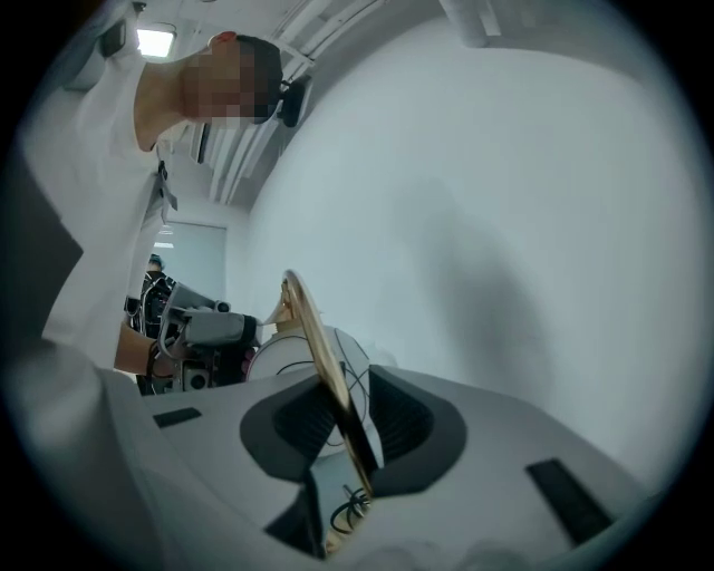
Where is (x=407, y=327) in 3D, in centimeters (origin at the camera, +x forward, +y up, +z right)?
(48.7, -13.5, 14.5)

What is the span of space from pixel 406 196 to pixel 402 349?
486mm

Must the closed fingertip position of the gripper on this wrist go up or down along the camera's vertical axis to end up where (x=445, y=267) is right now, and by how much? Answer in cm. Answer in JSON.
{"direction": "up", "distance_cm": 9.4}

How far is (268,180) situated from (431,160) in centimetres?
193.2

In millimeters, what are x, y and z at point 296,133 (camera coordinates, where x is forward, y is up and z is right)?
(1257, 1437, -609)

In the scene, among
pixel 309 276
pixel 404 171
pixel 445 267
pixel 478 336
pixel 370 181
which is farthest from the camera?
pixel 309 276

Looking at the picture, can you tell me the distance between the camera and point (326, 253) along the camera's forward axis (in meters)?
0.78

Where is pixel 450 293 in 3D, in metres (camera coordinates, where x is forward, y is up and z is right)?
(0.410, -0.030, 0.237)

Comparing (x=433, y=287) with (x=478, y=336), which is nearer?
(x=478, y=336)

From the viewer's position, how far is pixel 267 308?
4.319ft

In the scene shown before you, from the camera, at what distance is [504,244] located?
322 mm

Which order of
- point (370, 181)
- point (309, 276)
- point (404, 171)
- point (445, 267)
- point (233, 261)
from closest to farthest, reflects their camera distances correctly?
point (445, 267) < point (404, 171) < point (370, 181) < point (309, 276) < point (233, 261)

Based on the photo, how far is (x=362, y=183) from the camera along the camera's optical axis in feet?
2.10

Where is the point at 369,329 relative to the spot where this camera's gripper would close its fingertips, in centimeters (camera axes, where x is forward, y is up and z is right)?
(47.6, -11.4, 4.3)

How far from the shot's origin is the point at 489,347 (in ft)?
1.10

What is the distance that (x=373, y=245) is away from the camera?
58.9 centimetres

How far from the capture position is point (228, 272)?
1885 mm

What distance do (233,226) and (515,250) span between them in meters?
2.87

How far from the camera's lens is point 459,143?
0.38 meters

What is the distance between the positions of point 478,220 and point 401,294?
0.982ft

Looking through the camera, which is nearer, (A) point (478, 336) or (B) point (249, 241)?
(A) point (478, 336)

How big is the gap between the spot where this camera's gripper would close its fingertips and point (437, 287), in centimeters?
39.4

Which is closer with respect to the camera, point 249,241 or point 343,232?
point 343,232

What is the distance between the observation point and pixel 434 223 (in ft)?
1.46

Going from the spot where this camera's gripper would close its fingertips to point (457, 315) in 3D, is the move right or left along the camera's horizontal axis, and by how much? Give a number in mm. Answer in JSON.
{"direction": "right", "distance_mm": 259}

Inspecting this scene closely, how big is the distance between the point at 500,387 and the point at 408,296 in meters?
0.35

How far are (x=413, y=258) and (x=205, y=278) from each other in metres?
2.46
